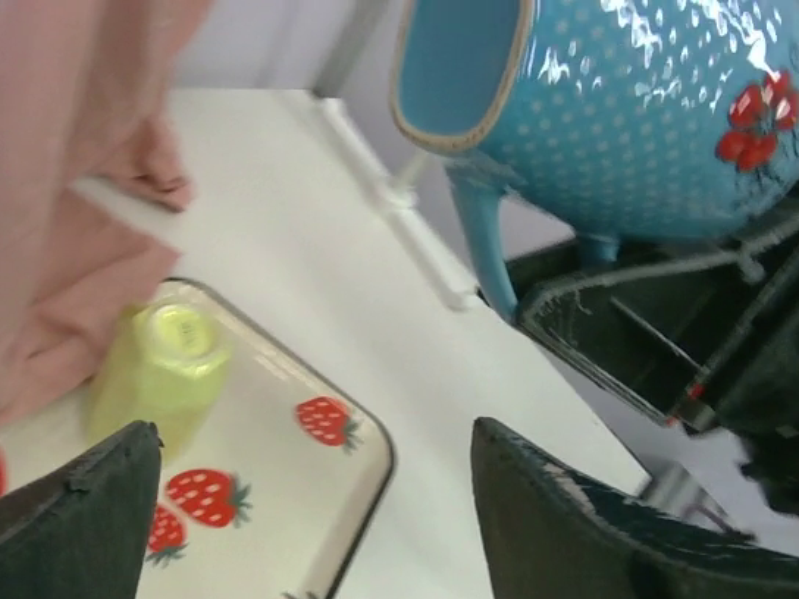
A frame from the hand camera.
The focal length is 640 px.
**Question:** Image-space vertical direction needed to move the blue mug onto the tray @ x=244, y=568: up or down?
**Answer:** Down

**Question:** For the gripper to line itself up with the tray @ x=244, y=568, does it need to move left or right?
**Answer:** Left

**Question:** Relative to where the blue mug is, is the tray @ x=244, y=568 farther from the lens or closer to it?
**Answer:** Farther

